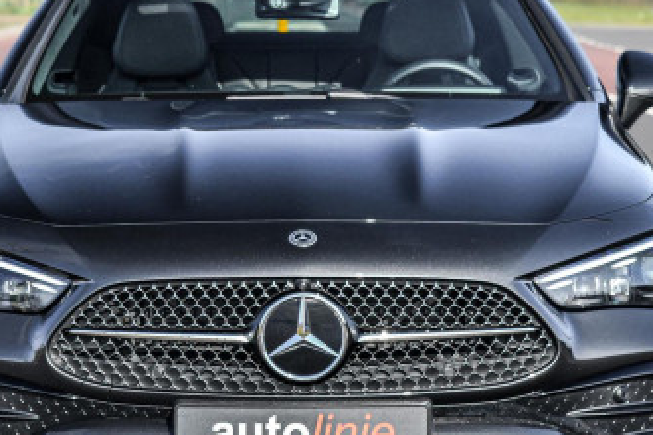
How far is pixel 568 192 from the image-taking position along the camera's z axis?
477 cm

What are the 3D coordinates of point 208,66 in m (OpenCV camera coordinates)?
(-0.33, -0.43, 6.21)

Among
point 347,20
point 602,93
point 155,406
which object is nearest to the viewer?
point 155,406

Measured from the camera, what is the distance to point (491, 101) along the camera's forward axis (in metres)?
5.72

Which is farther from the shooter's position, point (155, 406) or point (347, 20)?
point (347, 20)

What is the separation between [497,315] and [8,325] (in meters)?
1.00

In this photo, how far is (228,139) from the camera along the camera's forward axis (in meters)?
5.14

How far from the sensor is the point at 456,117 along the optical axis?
17.9 ft

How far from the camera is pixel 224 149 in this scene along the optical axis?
16.6ft

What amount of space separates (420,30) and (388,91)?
387mm

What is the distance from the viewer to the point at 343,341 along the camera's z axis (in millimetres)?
4443

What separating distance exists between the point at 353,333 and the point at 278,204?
1.21ft

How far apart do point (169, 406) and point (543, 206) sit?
0.91 m

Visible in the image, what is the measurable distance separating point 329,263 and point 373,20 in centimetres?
239

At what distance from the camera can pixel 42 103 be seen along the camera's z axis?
5.77 metres

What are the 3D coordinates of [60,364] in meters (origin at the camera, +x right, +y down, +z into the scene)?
(-0.54, 0.30, 4.47)

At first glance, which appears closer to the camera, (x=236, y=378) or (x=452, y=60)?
(x=236, y=378)

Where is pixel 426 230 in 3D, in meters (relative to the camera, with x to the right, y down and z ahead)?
(0.21, 0.03, 4.58)

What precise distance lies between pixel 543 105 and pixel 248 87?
3.02 feet

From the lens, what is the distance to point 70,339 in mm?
4492

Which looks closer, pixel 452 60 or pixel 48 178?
pixel 48 178

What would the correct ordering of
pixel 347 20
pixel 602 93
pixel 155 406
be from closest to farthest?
pixel 155 406 < pixel 602 93 < pixel 347 20

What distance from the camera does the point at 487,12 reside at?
6.44 meters
